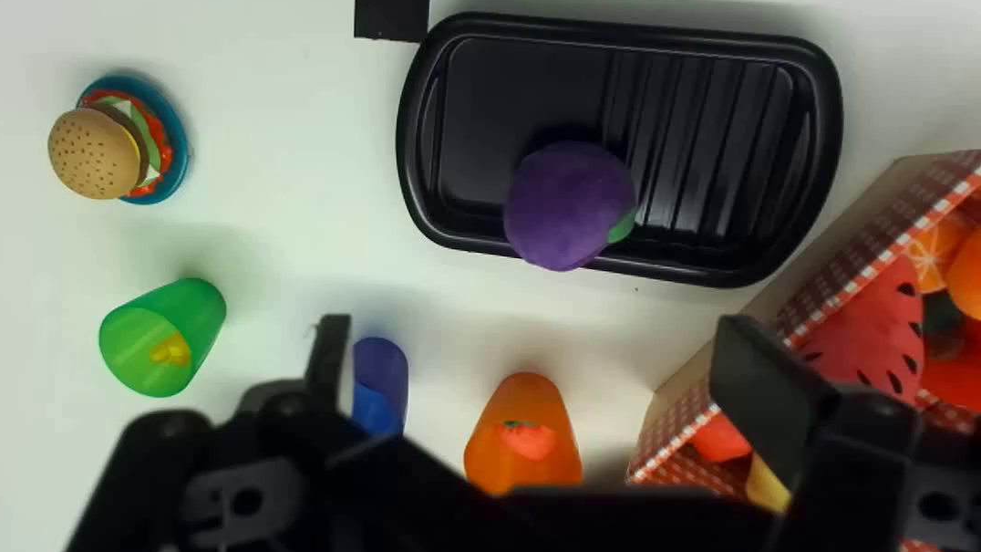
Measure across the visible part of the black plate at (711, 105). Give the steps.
Real size ≈ 25.8 cm
Edges: (397, 134), (835, 168)
Size in pixels = √((835 - 397)² + (168 - 134)²) = 439 px
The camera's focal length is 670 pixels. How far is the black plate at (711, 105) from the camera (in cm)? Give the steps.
Distance = focal length × real size / size in pixels = 670 × 25.8 / 439 = 39.4 cm
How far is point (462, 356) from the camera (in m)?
0.523
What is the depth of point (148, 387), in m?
0.513
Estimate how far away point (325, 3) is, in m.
0.445
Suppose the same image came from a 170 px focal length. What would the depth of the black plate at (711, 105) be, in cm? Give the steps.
Distance = focal length × real size / size in pixels = 170 × 25.8 / 439 = 10.0 cm
